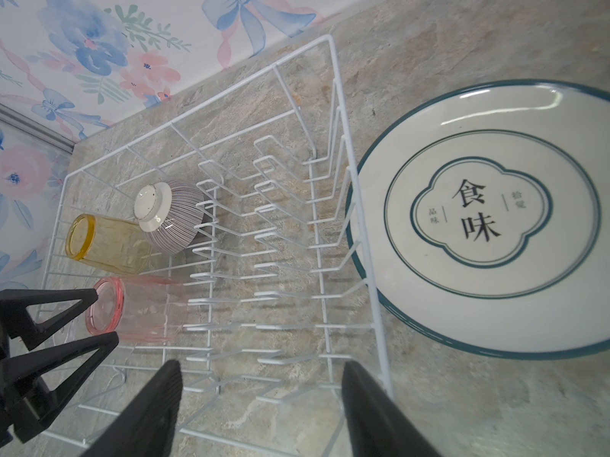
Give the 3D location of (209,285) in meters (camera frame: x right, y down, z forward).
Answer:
(-0.136, 0.075, 0.345)

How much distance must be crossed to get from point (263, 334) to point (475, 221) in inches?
9.19

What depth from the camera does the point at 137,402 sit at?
0.065 m

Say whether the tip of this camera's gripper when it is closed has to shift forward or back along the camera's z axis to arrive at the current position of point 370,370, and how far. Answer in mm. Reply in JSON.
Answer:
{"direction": "forward", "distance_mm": 165}

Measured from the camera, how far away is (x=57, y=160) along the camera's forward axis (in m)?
0.652

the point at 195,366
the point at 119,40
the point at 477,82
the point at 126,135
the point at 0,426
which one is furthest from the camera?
the point at 126,135

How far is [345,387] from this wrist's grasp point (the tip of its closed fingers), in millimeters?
31

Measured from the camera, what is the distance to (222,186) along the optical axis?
37.3 cm

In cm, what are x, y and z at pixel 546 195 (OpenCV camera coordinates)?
(17.3, -2.2, 22.3)

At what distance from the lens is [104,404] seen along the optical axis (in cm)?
35.8

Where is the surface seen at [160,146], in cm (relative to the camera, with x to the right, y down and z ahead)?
(-29.3, -15.6, 47.5)

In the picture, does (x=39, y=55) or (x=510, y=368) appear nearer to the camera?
(x=510, y=368)

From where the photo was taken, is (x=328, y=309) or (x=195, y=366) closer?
(x=328, y=309)

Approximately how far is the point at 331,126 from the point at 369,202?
13.1cm

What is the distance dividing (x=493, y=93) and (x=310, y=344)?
0.268m

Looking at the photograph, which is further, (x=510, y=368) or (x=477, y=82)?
(x=477, y=82)

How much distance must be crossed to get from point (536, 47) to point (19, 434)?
541 millimetres

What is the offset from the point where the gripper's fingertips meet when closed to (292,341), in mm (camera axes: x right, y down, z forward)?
(1, 68, 196)

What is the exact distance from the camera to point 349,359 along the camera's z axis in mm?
266

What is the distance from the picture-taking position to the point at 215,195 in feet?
1.234

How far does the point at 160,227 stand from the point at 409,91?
1.120ft

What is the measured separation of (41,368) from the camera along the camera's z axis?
16.4cm

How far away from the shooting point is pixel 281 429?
0.883 feet

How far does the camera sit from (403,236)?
0.813ft

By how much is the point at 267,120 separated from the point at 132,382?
1.399 feet

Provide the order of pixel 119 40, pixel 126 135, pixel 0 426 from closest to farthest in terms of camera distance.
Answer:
1. pixel 0 426
2. pixel 119 40
3. pixel 126 135

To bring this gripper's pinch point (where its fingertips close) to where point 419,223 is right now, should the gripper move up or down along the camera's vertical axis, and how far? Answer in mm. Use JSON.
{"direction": "up", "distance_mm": 54}
